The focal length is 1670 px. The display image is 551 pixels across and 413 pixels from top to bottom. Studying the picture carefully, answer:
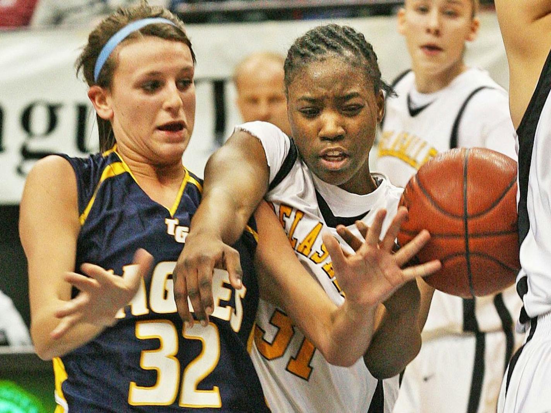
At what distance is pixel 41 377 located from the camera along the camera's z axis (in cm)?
885

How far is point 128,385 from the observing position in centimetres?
446

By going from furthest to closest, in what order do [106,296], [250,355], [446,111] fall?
[446,111]
[250,355]
[106,296]

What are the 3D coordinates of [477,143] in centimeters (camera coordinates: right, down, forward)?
(101, -31, 835)

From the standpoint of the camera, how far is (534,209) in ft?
13.8

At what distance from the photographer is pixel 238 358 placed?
4.73 metres

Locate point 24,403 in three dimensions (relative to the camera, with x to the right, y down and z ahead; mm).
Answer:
(-1310, 1026, 8741)

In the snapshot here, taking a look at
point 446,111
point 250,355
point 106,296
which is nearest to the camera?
point 106,296

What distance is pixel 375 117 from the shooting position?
5150mm

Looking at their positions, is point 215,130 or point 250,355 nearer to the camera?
point 250,355

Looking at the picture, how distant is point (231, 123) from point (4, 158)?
1268 mm

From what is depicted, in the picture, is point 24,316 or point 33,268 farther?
point 24,316

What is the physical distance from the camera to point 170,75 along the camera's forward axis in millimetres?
4886

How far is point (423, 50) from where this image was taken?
29.3 ft

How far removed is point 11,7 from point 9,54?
0.66 meters

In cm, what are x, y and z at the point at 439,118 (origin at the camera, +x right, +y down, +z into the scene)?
(86, -46, 881)

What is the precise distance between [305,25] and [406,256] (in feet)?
16.8

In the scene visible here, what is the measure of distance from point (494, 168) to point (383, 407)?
1105mm

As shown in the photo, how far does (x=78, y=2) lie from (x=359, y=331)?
19.2ft

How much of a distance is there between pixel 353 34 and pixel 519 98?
1.00 metres

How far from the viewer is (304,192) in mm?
5212

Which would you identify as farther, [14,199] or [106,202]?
[14,199]

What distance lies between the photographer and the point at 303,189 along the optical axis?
205 inches
